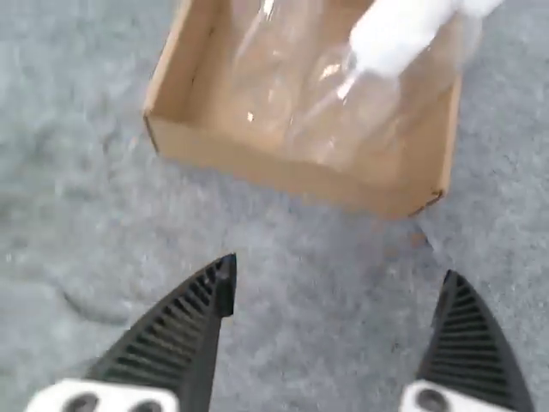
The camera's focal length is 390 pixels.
Q1. how far away is the point at 334,378 from the point at 393,161
(A) 34.6 cm
(B) 22.1 cm
(C) 14.1 cm
A1. C

Q2. how far away is the point at 123,399 from the point at 428,282
(A) 19.6 cm
(B) 10.6 cm
A2. A

Q3. how far away is the point at 455,103 from the point at 268,175
(A) 11.0 cm
(B) 6.2 cm
A3. A

Q4. Tell me how much more distant the point at 55,14 is than the point at 123,399.
(A) 29.6 cm
(B) 10.9 cm
(C) 18.0 cm
(D) 48.9 cm
A4. C

Q5. distance camera the point at 334,378
(A) 20.9 cm
(B) 41.5 cm
(C) 82.1 cm
A5. A

Q6. What depth does the camera see the point at 268,175 at?
(A) 15.5 cm
(B) 33.2 cm
(C) 22.7 cm
A6. C

